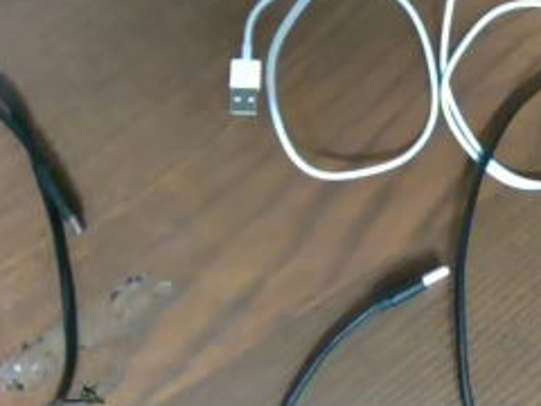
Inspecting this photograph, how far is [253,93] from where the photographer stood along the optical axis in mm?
352

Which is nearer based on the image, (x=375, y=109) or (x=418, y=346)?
(x=418, y=346)

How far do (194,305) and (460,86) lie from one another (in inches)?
6.37

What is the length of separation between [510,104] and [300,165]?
106 millimetres

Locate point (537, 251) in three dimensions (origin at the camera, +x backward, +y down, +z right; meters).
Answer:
(-0.326, 0.022, 0.125)

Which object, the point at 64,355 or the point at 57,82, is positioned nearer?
the point at 64,355

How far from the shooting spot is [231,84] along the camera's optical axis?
0.357 m

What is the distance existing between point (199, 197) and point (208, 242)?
0.021 meters

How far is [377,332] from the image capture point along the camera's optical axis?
1.067 ft

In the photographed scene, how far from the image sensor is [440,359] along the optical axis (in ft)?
1.048

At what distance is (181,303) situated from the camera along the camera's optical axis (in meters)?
0.337

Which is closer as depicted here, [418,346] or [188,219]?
[418,346]

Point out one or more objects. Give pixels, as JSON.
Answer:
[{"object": "long black cable", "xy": [465, 357]}, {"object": "white cable", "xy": [445, 66]}]

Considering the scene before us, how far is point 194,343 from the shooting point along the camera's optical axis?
1.089 feet

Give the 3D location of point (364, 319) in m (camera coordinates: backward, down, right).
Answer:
(-0.325, 0.052, 0.042)

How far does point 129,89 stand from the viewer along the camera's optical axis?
1.189 feet

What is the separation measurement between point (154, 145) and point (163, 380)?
107 mm

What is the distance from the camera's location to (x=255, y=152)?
35.0 centimetres
